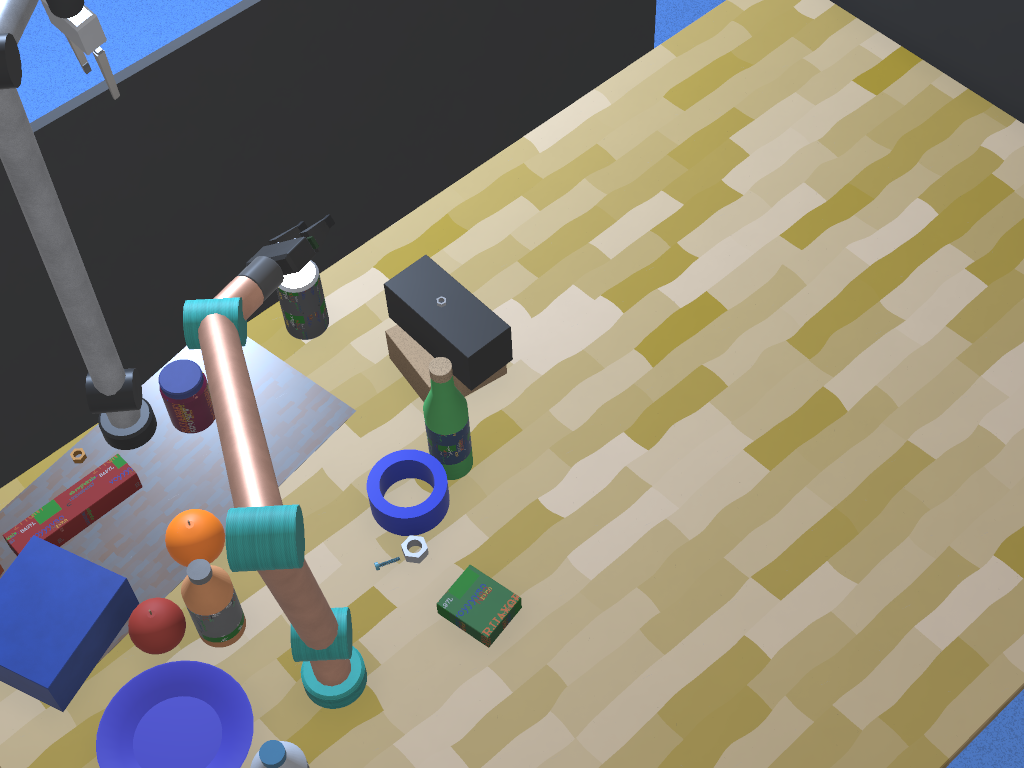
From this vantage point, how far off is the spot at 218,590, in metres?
1.9 m.
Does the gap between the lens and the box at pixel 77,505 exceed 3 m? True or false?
False.
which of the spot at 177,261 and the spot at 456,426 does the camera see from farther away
The spot at 177,261.
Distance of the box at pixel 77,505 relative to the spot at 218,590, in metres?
0.3 m.
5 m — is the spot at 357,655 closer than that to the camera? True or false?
True.
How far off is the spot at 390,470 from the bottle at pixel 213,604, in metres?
0.3 m.
